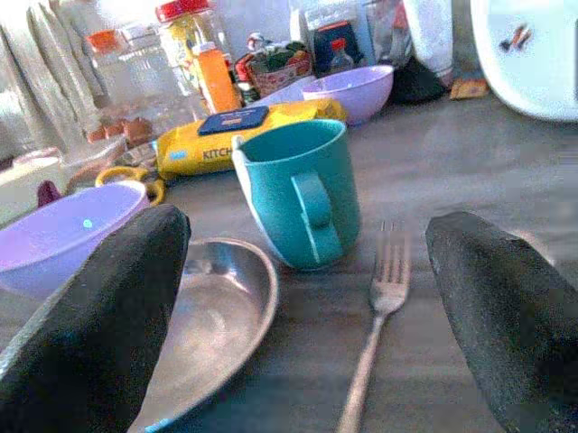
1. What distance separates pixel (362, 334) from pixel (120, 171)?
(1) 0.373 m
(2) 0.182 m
(1) 0.373 m
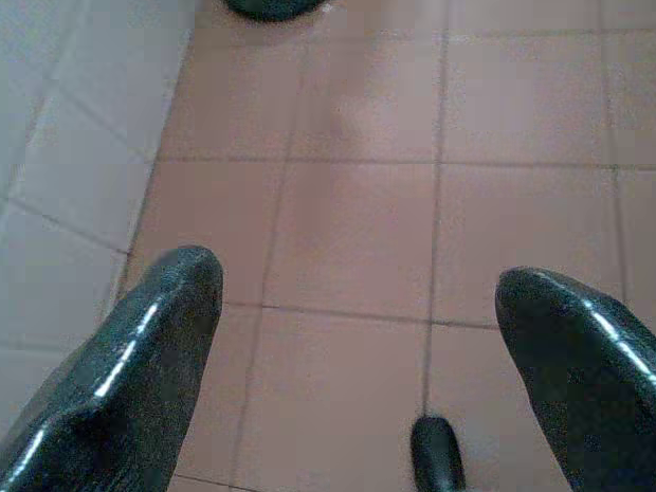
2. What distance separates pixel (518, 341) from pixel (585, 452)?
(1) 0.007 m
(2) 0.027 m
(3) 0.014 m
(2) 0.027 m
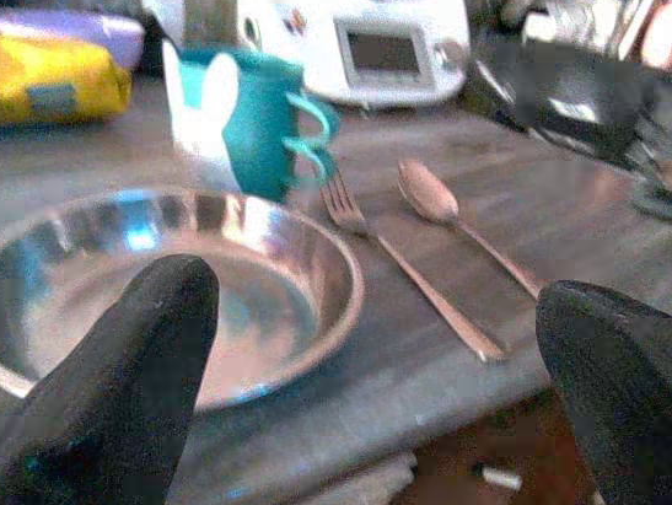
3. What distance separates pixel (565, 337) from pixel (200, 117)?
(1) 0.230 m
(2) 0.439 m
(1) 0.230 m
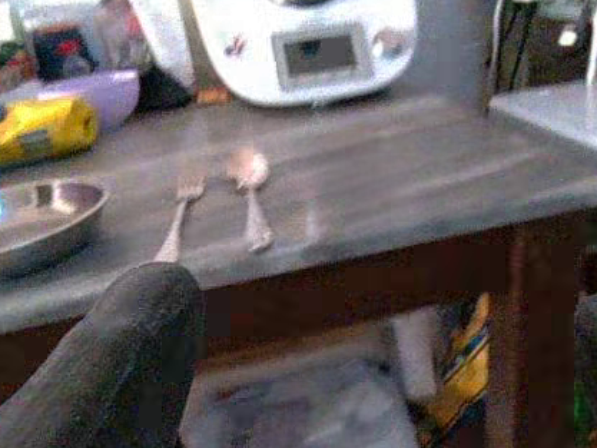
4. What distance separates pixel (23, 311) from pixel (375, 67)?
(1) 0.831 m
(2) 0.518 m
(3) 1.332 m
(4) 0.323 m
(2) 0.518 m
